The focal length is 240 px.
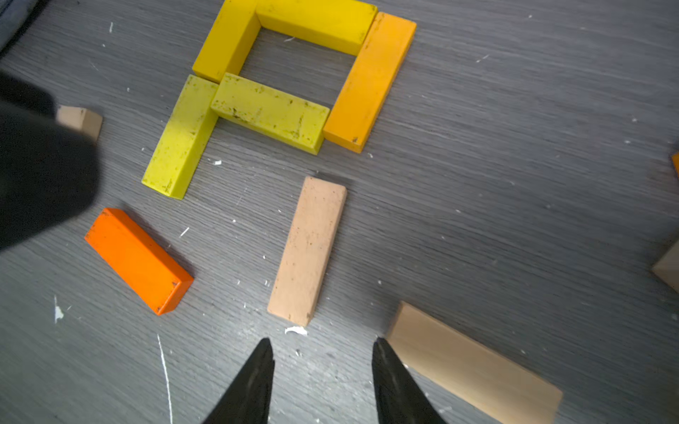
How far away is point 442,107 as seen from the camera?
6.60 inches

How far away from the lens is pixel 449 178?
6.31 inches

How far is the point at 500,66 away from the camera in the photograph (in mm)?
165

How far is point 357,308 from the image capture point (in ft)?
0.524

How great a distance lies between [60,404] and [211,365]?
13.5 cm

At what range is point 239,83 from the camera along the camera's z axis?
181mm

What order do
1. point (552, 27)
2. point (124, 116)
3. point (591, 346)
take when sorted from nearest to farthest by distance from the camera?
point (591, 346)
point (552, 27)
point (124, 116)

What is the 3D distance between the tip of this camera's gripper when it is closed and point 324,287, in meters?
0.070

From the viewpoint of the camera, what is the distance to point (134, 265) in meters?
0.174

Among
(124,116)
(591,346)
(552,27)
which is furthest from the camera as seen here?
(124,116)

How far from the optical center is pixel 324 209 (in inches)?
6.20

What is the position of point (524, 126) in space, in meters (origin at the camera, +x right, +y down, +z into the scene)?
(0.130, -0.054, 0.157)

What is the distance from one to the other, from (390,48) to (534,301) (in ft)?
0.585

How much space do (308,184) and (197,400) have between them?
0.540 ft

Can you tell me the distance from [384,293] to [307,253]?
0.057 meters

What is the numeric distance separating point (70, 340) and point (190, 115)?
0.646ft

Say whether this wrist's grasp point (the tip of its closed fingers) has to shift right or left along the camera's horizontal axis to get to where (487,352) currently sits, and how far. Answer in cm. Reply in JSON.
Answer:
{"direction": "right", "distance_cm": 8.8}

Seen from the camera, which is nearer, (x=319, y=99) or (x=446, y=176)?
(x=446, y=176)

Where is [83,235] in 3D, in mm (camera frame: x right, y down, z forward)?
(-210, 18, 203)

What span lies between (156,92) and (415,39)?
0.724ft

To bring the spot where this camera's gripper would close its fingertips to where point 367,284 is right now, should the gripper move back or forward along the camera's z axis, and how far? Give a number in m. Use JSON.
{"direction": "forward", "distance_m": 0.066}

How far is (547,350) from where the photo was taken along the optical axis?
5.46 inches

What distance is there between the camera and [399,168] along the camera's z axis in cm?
16.7

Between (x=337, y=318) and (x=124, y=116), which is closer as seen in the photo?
(x=337, y=318)

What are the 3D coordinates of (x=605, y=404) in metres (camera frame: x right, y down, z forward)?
(0.154, 0.099, 0.131)

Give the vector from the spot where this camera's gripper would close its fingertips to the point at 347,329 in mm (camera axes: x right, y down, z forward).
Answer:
(12, 22, 64)
